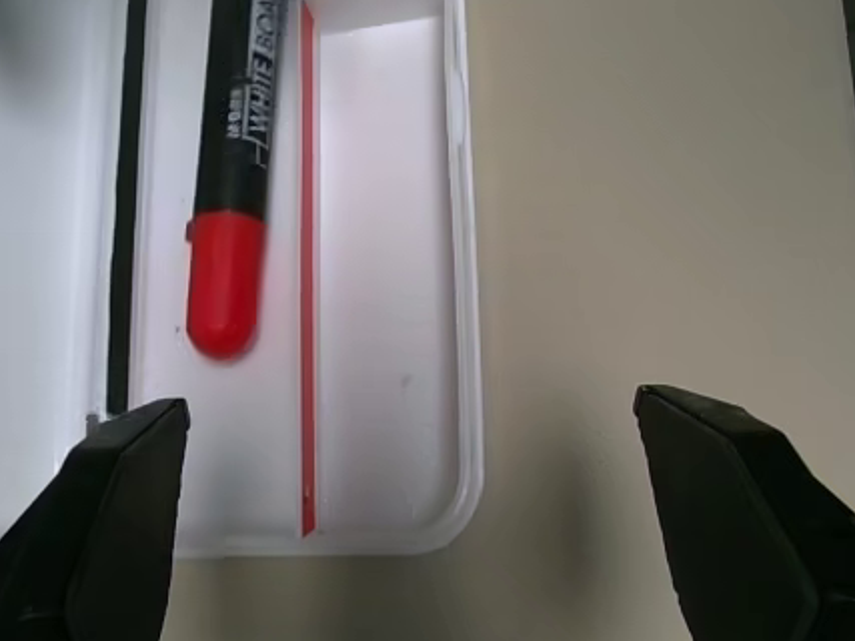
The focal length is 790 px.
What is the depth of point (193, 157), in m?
0.204
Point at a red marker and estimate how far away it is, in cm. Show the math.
Position in the image: (225, 229)
Edge pixels: (203, 130), (271, 135)
Apparent size = sqrt((271 - 203)^2 + (135 - 130)^2) = 68 px
Real size ≈ 1.7 cm
Distance from the camera = focal length * real size / apparent size = 790 * 1.7 / 68 = 19.8 cm
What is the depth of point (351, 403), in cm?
18.3
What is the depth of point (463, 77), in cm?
19.0
